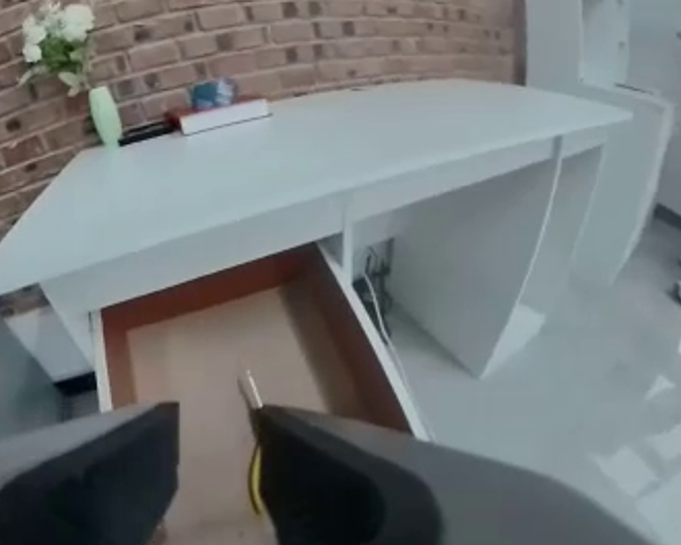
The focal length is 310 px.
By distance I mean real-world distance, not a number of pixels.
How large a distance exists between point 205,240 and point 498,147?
32.3 cm

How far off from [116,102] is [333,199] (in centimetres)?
58.8

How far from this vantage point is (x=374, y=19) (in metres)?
0.782

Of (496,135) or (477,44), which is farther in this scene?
(477,44)

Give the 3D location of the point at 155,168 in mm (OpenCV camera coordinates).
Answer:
(-212, -127, 312)

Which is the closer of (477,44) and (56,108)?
(56,108)

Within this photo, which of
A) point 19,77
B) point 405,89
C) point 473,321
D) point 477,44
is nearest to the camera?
point 19,77

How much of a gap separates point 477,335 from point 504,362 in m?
0.195

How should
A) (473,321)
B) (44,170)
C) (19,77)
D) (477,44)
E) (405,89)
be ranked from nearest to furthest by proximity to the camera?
(19,77) → (44,170) → (405,89) → (473,321) → (477,44)

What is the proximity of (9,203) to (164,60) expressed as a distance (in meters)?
0.512

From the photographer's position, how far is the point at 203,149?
358mm

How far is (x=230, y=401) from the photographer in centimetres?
36.0

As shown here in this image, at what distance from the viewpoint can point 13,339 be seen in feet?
1.754

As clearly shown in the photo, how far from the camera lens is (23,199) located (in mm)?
463

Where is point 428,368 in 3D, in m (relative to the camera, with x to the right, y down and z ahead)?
(0.275, 0.287, 0.980)

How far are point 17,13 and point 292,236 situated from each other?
0.748 meters

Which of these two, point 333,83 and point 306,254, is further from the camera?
point 333,83

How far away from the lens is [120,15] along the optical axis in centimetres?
42.5

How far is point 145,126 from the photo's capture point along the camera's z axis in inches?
21.85

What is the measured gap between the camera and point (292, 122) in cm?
45.5

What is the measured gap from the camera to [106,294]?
0.747 feet

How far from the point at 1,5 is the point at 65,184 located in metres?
0.515

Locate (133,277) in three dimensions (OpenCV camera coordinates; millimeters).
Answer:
(-181, 6, 235)
